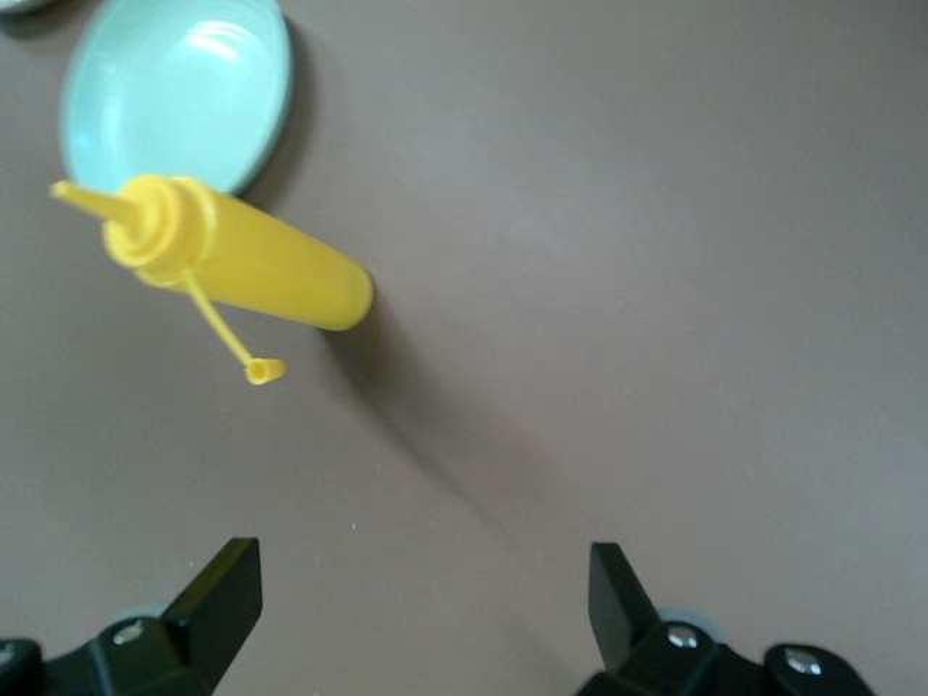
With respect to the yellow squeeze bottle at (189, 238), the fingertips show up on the right side of the frame.
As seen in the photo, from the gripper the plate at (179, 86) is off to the left.
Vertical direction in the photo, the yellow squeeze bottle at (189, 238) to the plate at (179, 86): up.
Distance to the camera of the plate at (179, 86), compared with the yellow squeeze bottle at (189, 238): farther.
